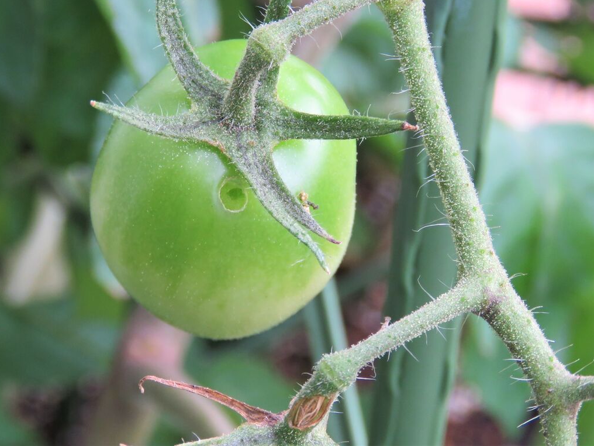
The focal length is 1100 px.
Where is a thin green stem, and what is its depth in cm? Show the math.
Pixel: (389, 339)
Edges: (296, 395), (479, 288)
Size in pixels = sqrt((479 - 296)^2 + (395 - 288)^2) = 212 px
True size: about 2.0 cm
Depth = focal length * true size / size in pixels = 1100 * 2.0 / 212 = 10.4 cm
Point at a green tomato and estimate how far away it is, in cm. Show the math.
Pixel: (217, 211)
Edges: (127, 290), (345, 105)
Size in pixels = sqrt((345 - 127)^2 + (290 - 105)^2) = 286 px
True size: about 3.1 cm
Depth = focal length * true size / size in pixels = 1100 * 3.1 / 286 = 11.9 cm
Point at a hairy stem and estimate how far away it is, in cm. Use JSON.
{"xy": [294, 28], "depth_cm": 10.5}
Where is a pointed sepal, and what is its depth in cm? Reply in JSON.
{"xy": [180, 44], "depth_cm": 11.4}
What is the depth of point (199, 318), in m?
0.123
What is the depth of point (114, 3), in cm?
16.9
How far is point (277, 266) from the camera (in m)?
0.120
